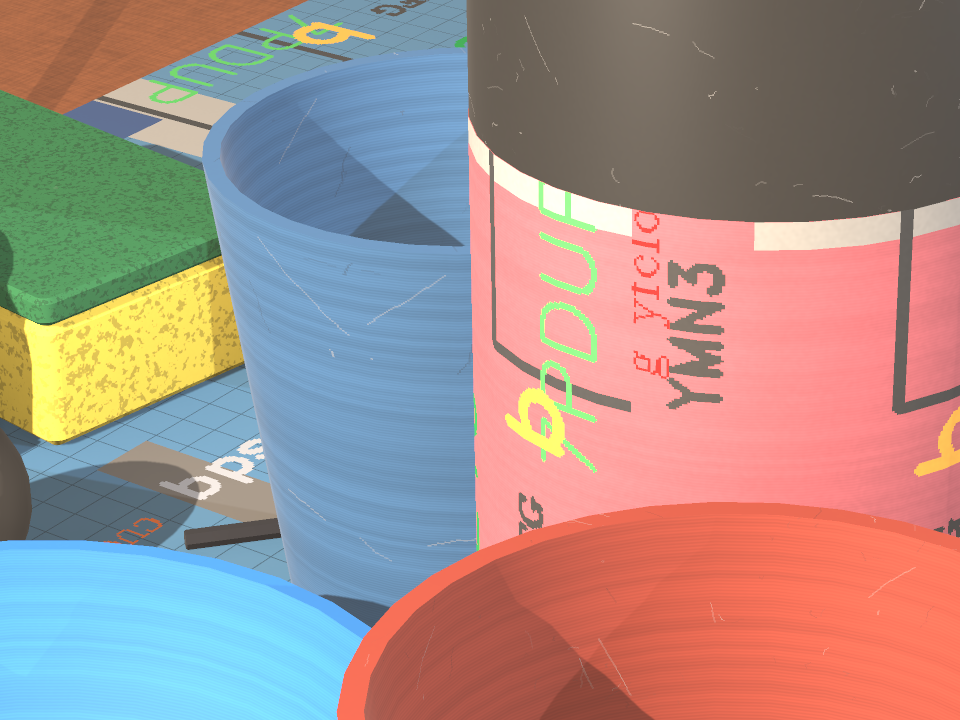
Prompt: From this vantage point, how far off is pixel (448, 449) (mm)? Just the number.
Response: 514

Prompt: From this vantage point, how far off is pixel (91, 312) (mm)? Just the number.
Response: 644

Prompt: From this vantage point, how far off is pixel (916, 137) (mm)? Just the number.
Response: 375

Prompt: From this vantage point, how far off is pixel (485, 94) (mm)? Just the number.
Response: 396

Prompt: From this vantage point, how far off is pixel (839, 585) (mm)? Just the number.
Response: 386

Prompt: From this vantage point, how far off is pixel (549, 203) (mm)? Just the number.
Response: 389

